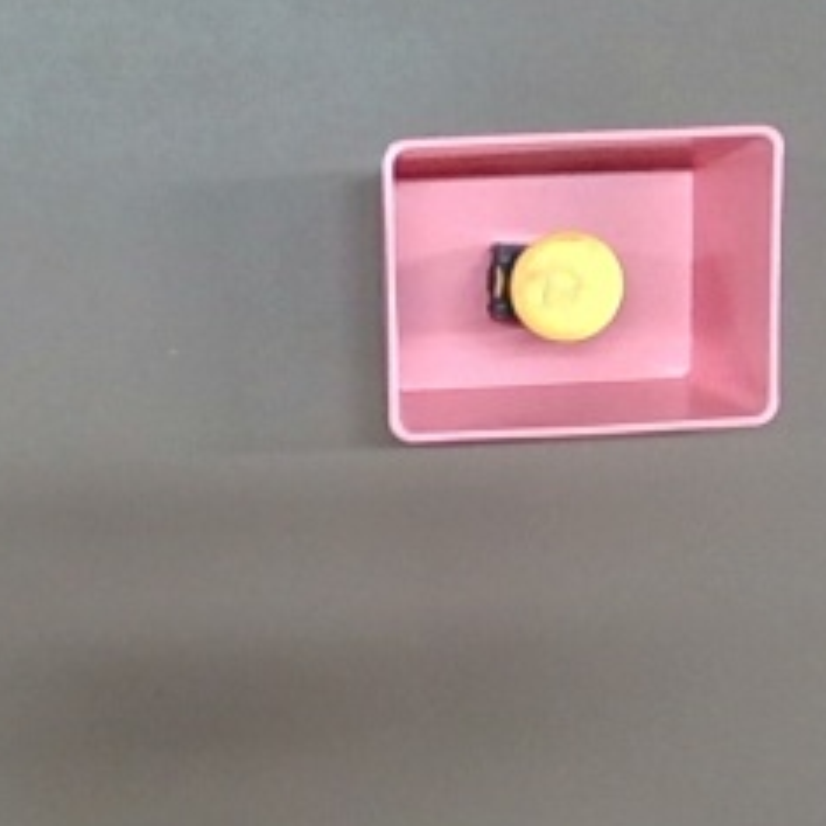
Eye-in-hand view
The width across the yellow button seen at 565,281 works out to 3.9 cm.
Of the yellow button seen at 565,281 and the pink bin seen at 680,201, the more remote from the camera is the pink bin.
